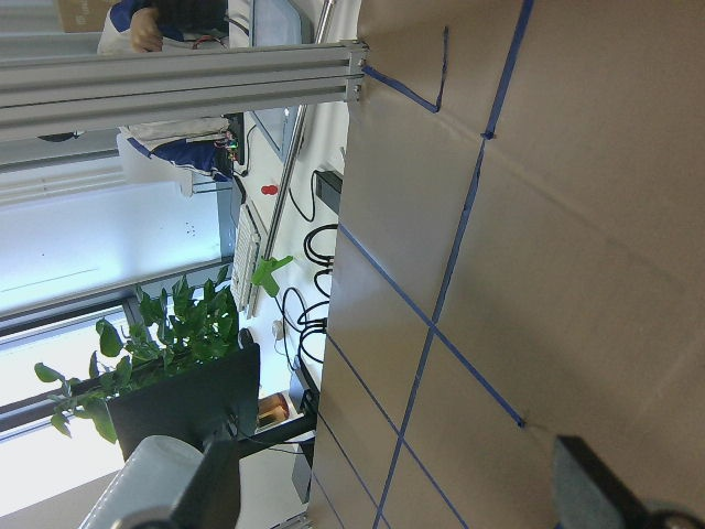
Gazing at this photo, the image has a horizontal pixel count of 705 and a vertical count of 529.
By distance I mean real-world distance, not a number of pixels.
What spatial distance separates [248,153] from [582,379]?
1011 mm

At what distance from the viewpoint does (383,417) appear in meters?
0.820

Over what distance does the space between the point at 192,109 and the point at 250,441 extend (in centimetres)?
91.5

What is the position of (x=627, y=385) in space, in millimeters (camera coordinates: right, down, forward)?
(222, 98, 416)

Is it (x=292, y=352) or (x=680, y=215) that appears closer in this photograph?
(x=680, y=215)

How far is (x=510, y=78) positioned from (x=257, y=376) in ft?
2.998

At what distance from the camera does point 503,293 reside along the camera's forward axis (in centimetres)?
51.1

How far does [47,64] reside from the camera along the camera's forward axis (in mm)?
446

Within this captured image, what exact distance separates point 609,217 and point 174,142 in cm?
147.4

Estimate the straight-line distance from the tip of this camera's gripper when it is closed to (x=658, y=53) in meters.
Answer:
0.320

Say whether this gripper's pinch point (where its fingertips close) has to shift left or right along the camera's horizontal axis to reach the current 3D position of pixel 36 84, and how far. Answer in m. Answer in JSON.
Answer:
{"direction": "left", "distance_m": 0.290}

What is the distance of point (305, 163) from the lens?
0.999 m

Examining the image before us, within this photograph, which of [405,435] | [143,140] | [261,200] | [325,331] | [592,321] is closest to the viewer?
[592,321]

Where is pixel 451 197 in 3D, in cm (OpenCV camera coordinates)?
(10.2, -7.1, 54.4)

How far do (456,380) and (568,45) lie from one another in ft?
1.268

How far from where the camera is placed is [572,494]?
0.131m

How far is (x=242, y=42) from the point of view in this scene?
1123 mm

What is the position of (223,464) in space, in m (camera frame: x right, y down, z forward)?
(-0.033, 0.051, 0.130)

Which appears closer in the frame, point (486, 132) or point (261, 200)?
point (486, 132)

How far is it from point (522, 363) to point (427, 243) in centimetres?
17.2

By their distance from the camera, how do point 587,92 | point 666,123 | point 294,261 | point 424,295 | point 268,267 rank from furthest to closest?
point 294,261 → point 268,267 → point 424,295 → point 587,92 → point 666,123

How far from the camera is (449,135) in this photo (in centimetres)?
52.2

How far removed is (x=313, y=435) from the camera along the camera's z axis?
1.293m

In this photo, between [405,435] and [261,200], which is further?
[261,200]

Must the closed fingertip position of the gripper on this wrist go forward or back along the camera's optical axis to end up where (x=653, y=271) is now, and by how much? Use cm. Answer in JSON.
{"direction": "forward", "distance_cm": 21.2}

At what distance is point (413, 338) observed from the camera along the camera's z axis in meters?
0.680

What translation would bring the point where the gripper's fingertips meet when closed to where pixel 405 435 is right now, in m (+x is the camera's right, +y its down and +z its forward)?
(0.065, 0.200, 0.609)
